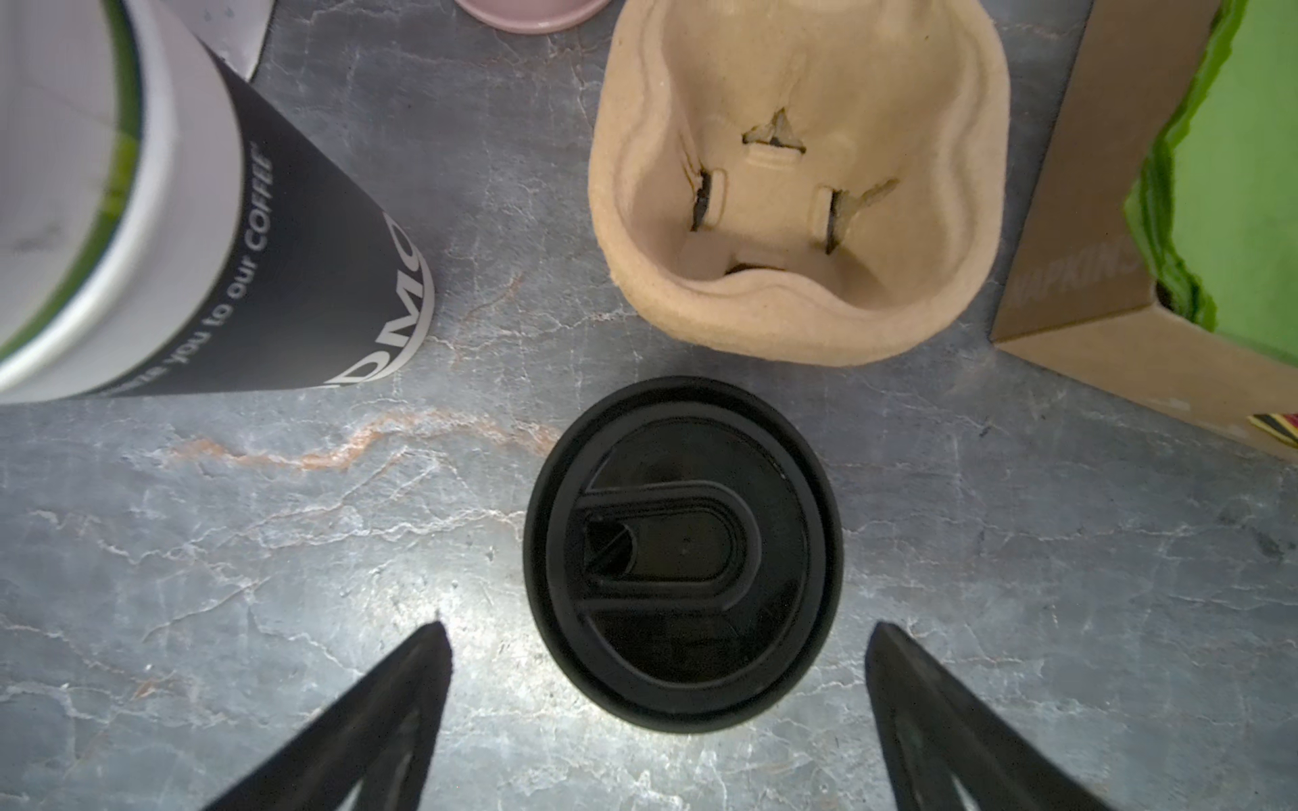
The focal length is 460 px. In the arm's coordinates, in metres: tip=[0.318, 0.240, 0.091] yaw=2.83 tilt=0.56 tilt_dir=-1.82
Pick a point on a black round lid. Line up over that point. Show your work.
Black round lid: at (682, 538)
Spot straight below the gripper: (655, 613)
Offset right in the picture ~ 0.006 m
Offset up in the picture ~ 0.016 m
Picture right, in the arm's axes = (cos(yaw), sin(yaw)) = (cos(2.83), sin(2.83)) = (-0.952, 0.307)
Picture up, in the arm's axes = (-sin(yaw), cos(yaw)) = (-0.307, -0.952)
Move = offset right * picture right + offset up * picture up = 0.006 * (-0.952, 0.307) + 0.016 * (-0.307, -0.952) = (-0.011, -0.013) m
Target = tip + move = (0.318, 0.240) + (-0.011, -0.013) = (0.307, 0.227) m
Length of the move = sqrt((-0.011)**2 + (-0.013)**2) = 0.017 m
Lined up before the move (within 0.02 m)? 0.017 < 0.02, so yes
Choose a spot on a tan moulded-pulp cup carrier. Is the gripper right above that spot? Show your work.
Tan moulded-pulp cup carrier: at (804, 128)
Spot straight below the gripper: (655, 613)
Offset right in the picture ~ 0.050 m
Offset up in the picture ~ 0.138 m
Picture right, in the arm's axes = (cos(yaw), sin(yaw)) = (cos(2.83), sin(2.83)) = (-0.952, 0.307)
Picture up, in the arm's axes = (-sin(yaw), cos(yaw)) = (-0.307, -0.952)
Move = offset right * picture right + offset up * picture up = 0.050 * (-0.952, 0.307) + 0.138 * (-0.307, -0.952) = (-0.090, -0.116) m
Target = tip + move = (0.318, 0.240) + (-0.090, -0.116) = (0.228, 0.124) m
Length of the move = sqrt((-0.090)**2 + (-0.116)**2) = 0.147 m
Lined up (within 0.02 m)? 0.147 >= 0.02, so no
